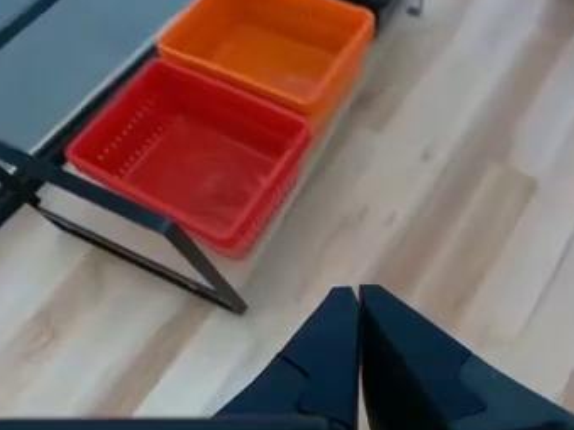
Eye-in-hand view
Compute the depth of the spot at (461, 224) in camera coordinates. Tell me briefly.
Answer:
48 cm from the camera.
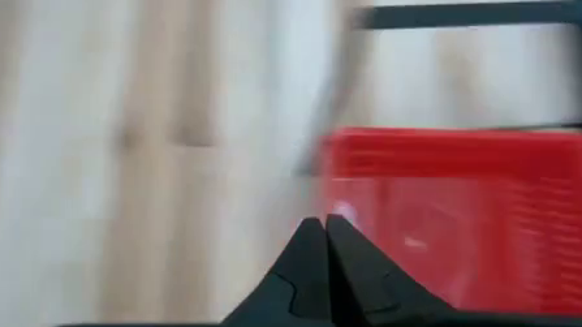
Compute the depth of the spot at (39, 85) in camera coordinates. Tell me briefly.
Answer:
33 cm from the camera.
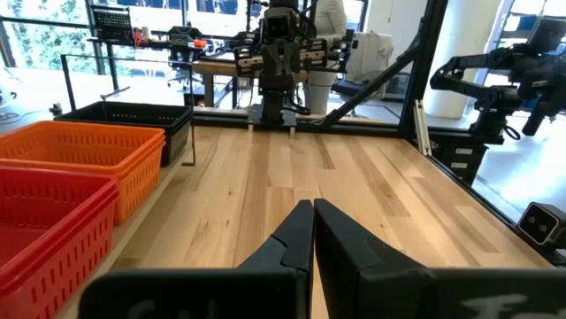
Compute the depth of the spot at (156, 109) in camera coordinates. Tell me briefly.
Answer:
48 cm from the camera.
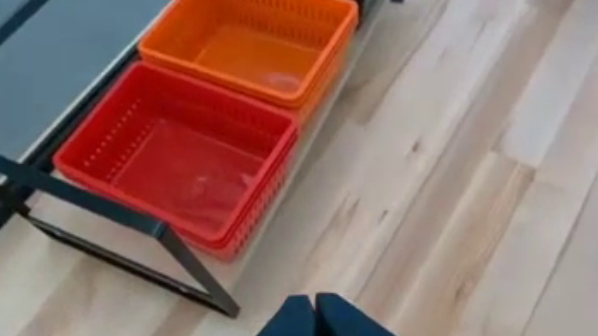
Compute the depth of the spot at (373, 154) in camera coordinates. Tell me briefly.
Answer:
53 cm from the camera.
